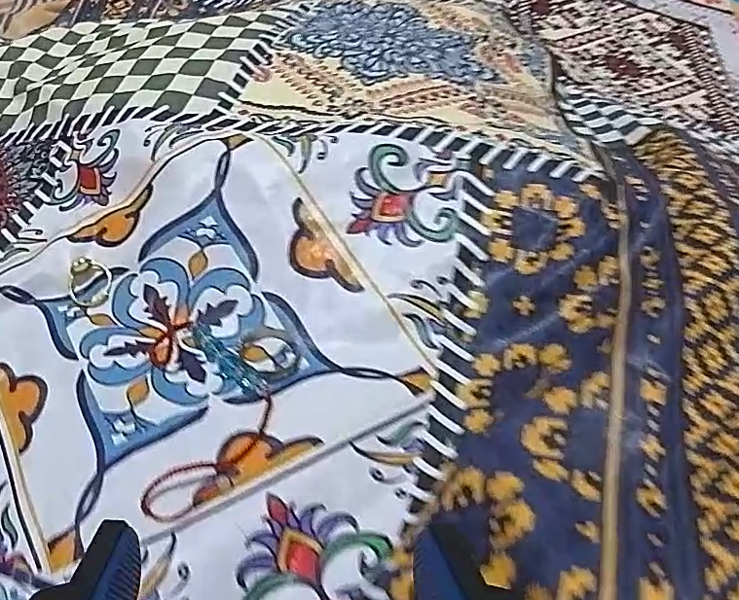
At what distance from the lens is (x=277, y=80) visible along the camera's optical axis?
28.4 centimetres

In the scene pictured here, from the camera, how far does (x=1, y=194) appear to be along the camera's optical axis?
0.259m

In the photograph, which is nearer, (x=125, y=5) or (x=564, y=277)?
(x=564, y=277)

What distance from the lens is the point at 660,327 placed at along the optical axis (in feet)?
0.572

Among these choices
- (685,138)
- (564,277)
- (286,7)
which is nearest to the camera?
(564,277)

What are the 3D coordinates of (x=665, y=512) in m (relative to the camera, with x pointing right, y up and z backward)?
(0.075, -0.048, -0.129)

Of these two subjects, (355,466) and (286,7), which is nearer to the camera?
(355,466)

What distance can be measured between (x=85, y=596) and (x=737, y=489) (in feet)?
0.488

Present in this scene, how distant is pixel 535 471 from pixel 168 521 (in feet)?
0.347

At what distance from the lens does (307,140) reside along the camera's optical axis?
0.796ft

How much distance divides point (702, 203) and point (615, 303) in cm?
6.7

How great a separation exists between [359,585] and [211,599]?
0.139 ft

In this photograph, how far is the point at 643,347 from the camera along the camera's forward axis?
0.560 feet

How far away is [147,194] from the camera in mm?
240

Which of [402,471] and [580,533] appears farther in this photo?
[402,471]

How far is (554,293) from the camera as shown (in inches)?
8.51

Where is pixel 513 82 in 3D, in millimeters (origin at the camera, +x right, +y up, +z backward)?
(93, 137, -354)

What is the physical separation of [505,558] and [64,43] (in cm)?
38.1

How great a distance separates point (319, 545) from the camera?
0.166m

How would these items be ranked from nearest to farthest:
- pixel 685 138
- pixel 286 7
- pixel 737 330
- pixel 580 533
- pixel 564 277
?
pixel 580 533
pixel 737 330
pixel 564 277
pixel 685 138
pixel 286 7

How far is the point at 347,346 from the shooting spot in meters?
0.215

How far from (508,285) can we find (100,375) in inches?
5.95

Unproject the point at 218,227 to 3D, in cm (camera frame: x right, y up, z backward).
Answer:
(-5.8, 2.9, -23.0)
